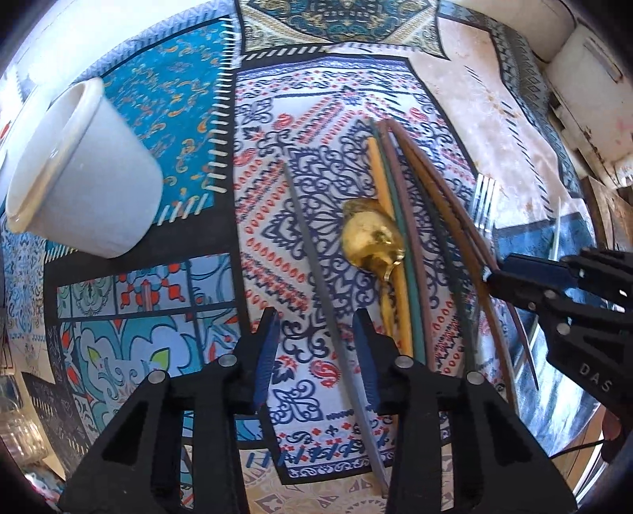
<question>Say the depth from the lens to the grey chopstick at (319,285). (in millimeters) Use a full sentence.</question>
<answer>The distance between the lens and the grey chopstick at (319,285) is 129 millimeters.</answer>
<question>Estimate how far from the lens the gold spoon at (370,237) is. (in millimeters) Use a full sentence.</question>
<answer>The depth of the gold spoon at (370,237) is 130 millimeters.</answer>
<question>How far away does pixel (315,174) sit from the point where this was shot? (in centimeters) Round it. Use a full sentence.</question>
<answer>Along the camera's viewing axis, pixel (315,174) is 14 centimeters out.</answer>
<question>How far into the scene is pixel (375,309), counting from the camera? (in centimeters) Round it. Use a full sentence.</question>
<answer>Seen from the camera, pixel (375,309) lies at a depth of 13 centimeters.</answer>
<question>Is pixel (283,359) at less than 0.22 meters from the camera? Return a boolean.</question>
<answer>True</answer>
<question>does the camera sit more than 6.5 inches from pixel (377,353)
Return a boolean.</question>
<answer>False</answer>
